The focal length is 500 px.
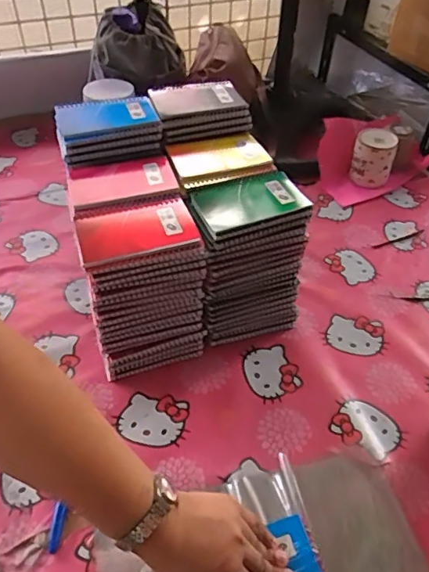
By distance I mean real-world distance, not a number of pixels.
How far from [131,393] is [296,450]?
8.86 inches

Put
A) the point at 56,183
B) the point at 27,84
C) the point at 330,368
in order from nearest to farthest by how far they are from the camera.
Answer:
the point at 330,368
the point at 56,183
the point at 27,84

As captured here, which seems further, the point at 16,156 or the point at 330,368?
the point at 16,156

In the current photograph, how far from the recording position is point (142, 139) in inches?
26.68

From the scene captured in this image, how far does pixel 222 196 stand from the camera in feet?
2.066

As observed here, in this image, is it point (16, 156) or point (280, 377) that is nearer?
point (280, 377)

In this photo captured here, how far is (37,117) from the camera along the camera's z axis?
3.580 ft

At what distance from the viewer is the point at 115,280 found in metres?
0.560

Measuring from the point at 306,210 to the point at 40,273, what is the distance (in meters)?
0.452

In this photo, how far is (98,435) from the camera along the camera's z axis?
410mm

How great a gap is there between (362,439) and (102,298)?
1.193ft

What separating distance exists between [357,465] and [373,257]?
0.379 m

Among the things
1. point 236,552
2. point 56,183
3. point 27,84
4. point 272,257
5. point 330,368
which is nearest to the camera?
point 236,552

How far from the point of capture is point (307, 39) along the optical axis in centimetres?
126.8

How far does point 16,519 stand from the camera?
1.861ft

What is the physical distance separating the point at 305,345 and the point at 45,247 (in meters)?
0.467

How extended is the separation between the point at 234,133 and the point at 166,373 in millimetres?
362

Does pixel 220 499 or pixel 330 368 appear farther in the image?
pixel 330 368

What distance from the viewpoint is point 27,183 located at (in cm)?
96.6

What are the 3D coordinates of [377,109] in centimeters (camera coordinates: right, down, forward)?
(46.5, -50.3, 136.1)

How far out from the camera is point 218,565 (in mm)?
429

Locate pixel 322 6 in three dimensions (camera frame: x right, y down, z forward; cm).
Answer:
(27.3, -70.8, 119.3)

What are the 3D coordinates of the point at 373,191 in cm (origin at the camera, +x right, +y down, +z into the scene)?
(31.9, -19.2, 97.5)
